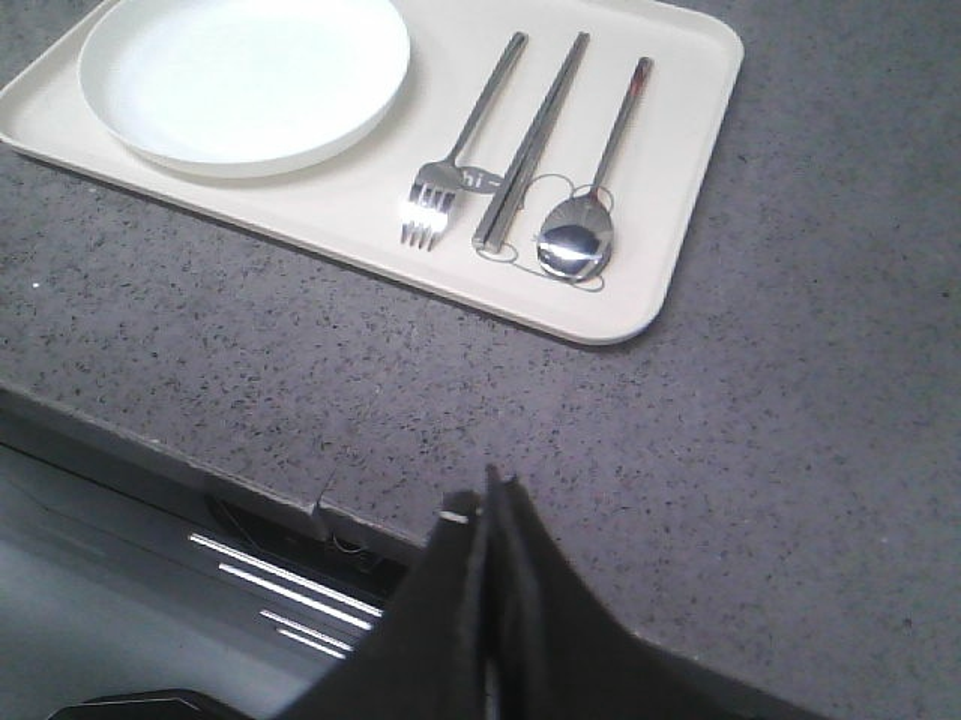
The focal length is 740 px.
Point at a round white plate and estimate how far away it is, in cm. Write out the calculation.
Position in the image: (221, 89)
Endpoints: (81, 88), (398, 88)
Size in the image = 398 - 81 = 317 px
True size ≈ 17.4 cm
Depth = focal length × true size / size in the image = 740 × 17.4 / 317 = 40.6 cm
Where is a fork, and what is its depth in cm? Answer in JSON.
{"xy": [439, 180], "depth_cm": 38.2}
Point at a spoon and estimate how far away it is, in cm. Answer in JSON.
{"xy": [575, 236], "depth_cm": 37.3}
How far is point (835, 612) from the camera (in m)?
0.286
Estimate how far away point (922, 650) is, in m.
0.280
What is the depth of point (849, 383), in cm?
34.3
